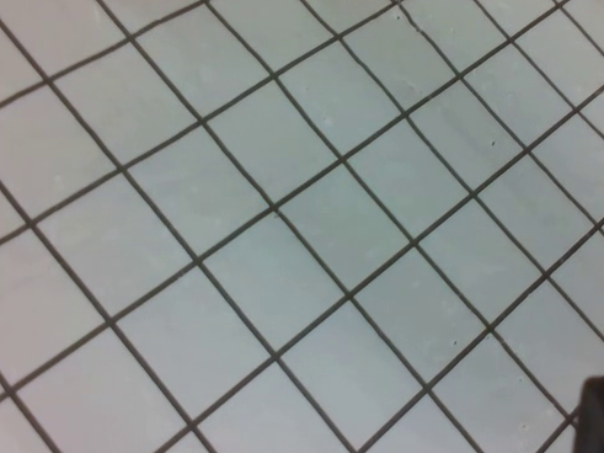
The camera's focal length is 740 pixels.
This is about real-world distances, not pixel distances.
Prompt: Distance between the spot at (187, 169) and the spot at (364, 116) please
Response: Roughly 0.085 m

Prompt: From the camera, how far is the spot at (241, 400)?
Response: Roughly 0.279 m

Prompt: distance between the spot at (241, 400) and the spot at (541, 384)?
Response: Roughly 0.127 m

